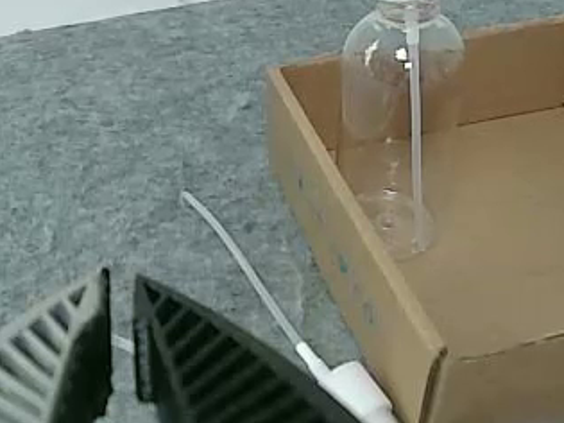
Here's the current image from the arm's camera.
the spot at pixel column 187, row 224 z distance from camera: 0.361 metres
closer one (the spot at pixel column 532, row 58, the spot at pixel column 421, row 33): the spot at pixel column 421, row 33
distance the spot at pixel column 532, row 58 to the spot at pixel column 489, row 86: 0.022 metres
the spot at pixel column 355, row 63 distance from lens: 0.305 metres
